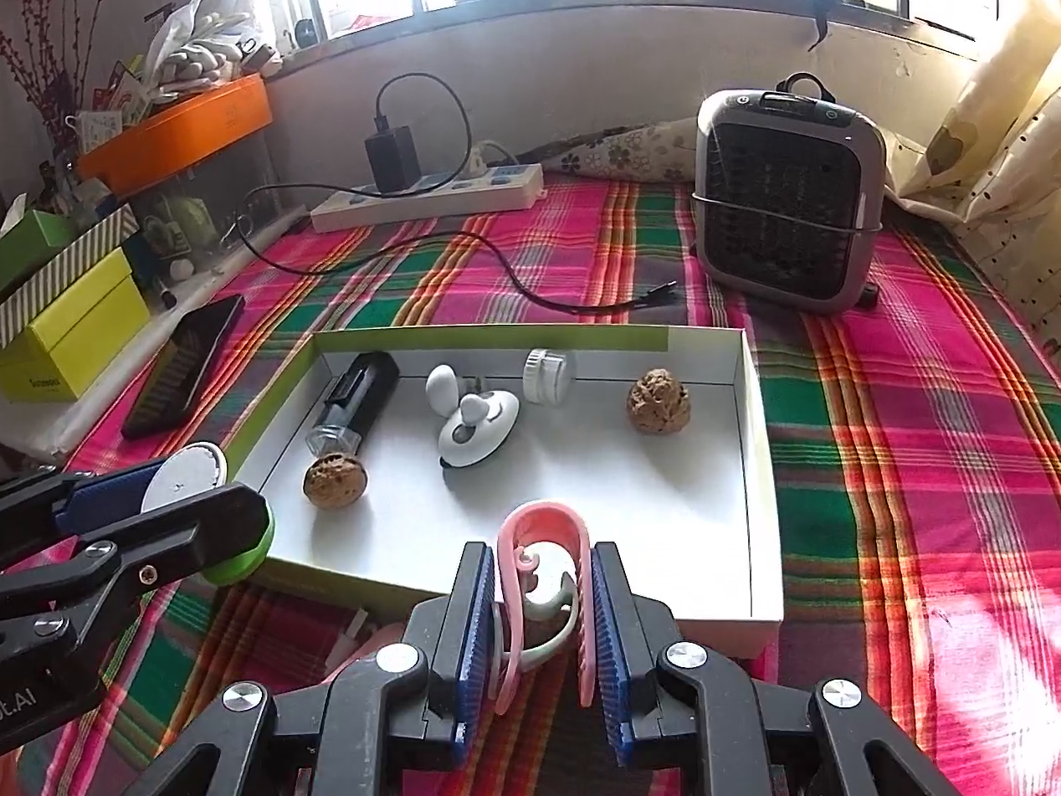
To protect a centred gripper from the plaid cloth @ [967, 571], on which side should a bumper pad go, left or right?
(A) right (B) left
A

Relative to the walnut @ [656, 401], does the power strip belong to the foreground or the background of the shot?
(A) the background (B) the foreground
A

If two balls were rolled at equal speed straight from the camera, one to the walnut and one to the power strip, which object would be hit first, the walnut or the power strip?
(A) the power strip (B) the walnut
B

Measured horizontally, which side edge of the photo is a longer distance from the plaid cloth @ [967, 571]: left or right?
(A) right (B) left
B

